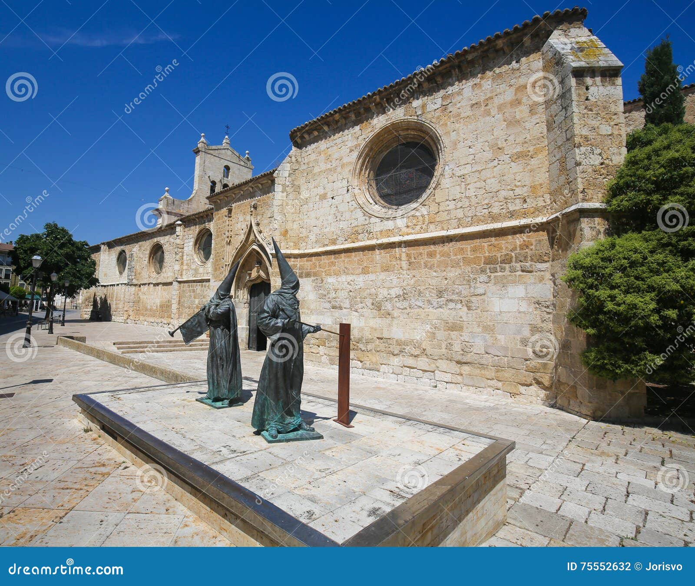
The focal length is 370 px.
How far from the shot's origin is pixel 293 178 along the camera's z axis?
12.0 metres

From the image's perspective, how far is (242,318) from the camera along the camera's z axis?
580 inches

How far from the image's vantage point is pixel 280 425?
3963 millimetres

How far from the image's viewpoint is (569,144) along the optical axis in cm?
668

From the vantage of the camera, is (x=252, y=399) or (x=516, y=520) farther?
(x=252, y=399)

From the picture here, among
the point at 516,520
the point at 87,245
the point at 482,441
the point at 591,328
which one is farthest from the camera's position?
the point at 87,245

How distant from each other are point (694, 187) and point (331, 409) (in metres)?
6.29

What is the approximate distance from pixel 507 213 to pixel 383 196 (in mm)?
3630

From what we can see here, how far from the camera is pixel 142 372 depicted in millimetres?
9422

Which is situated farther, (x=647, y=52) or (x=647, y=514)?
(x=647, y=52)

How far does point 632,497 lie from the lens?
3.72 metres

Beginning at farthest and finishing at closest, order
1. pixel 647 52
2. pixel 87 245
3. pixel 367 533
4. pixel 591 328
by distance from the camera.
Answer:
1. pixel 87 245
2. pixel 647 52
3. pixel 591 328
4. pixel 367 533

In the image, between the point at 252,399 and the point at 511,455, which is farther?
the point at 252,399

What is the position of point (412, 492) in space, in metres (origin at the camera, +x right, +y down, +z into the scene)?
(0.49, 1.49, 2.75)

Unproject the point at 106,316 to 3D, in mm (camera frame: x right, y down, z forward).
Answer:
(-19061, 1856, 29062)

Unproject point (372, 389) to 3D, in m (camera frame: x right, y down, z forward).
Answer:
(0.58, 2.19, 8.35)

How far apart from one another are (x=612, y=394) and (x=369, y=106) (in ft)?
29.1

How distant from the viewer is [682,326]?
5.32 meters

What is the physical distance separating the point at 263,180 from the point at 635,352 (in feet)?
39.2

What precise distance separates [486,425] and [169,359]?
31.3ft

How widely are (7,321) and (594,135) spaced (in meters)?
38.0

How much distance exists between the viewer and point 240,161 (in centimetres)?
2622

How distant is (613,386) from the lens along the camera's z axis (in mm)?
6180
